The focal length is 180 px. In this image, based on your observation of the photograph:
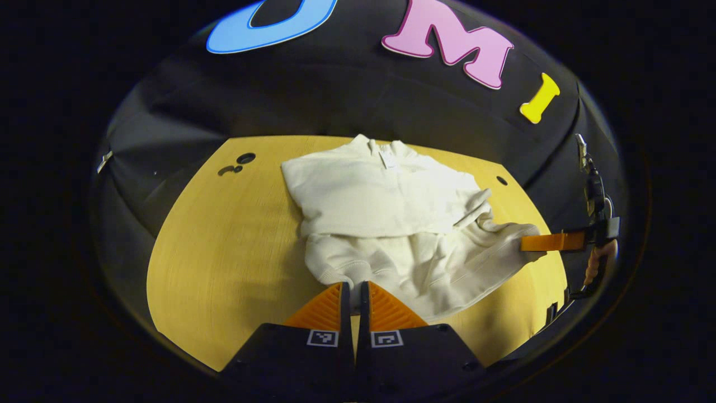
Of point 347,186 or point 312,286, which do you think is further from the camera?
point 347,186

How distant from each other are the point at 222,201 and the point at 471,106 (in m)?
0.668

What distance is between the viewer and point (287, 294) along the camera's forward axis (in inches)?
8.02

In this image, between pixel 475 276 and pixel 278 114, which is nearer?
pixel 475 276

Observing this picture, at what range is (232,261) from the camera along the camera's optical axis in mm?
219

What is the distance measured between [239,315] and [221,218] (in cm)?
20.3

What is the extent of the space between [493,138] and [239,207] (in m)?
0.767

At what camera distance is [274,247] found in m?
0.249

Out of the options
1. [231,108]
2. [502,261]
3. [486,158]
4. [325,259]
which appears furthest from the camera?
[486,158]

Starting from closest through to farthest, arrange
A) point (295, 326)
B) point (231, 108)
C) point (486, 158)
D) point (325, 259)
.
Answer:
1. point (295, 326)
2. point (325, 259)
3. point (231, 108)
4. point (486, 158)

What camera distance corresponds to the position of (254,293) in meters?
0.194

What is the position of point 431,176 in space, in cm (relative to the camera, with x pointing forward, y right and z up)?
(38.0, 16.7, 7.7)

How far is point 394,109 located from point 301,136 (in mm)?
278

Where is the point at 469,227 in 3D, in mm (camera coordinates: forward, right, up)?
(284, 205, -45)

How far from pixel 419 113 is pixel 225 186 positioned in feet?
1.699

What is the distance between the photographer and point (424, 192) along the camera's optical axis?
0.333m

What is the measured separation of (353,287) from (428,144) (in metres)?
0.536

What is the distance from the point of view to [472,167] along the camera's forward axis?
1.615 feet

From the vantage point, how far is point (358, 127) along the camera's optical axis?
1.480ft

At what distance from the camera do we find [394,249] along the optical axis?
9.59 inches

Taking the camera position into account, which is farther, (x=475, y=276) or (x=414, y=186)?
(x=414, y=186)

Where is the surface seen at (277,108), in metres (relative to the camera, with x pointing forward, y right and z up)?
(0.360, -0.206, 0.280)

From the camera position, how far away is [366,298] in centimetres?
10.6
